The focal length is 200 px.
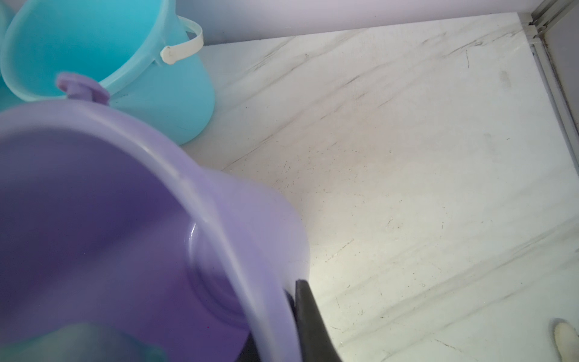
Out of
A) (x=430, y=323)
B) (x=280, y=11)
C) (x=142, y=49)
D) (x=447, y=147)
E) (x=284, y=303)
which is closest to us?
(x=284, y=303)

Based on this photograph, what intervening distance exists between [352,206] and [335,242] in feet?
0.196

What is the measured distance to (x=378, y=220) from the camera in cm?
31.5

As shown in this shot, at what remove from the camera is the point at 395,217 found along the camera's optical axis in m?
0.313

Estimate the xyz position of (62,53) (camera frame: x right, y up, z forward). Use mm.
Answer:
(-323, 166, 291)

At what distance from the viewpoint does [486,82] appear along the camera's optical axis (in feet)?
1.148

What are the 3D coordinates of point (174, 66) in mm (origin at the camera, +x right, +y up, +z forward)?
(-142, 131, 258)

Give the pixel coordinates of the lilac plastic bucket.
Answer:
[259, 219]

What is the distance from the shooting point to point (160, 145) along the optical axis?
2.66 inches

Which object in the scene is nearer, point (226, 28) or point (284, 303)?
point (284, 303)

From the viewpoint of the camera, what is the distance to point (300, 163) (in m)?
0.354

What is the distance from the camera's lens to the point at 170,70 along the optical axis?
0.256 meters

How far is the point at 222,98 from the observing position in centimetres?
40.8

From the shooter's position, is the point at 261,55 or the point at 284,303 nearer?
the point at 284,303

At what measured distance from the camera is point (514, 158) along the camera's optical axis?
31.4 centimetres

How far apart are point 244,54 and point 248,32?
2.06 inches

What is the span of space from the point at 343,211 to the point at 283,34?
37.4 centimetres

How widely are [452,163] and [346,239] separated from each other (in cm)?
20.5
